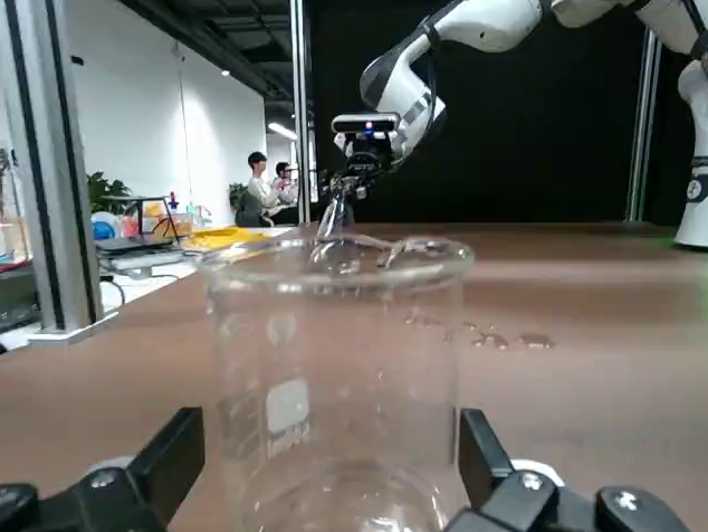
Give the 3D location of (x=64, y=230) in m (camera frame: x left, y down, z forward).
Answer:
(0.270, -0.033, 0.403)

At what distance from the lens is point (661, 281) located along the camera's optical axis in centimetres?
60.1

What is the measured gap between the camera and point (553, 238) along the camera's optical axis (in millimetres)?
1060

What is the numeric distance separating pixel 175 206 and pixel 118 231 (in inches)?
7.20

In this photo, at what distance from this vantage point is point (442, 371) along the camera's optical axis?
25.8 cm

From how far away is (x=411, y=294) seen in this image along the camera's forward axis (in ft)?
0.68

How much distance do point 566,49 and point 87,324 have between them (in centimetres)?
158.0

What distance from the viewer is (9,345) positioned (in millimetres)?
411

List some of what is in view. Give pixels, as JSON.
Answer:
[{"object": "small clear glass beaker", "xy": [338, 368]}]

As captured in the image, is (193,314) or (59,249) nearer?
(59,249)

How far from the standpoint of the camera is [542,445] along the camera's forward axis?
23.5cm

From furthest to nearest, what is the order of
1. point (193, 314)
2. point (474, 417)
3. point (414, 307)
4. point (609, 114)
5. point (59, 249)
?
point (609, 114), point (193, 314), point (59, 249), point (414, 307), point (474, 417)

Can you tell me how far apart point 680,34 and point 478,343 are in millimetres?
692

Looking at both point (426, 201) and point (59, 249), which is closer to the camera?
point (59, 249)

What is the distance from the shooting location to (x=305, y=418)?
0.597ft

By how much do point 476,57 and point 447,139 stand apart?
10.90 inches

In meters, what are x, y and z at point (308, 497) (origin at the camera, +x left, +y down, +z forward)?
(0.019, 0.095, 0.175)

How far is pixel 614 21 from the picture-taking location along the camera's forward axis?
1.39m
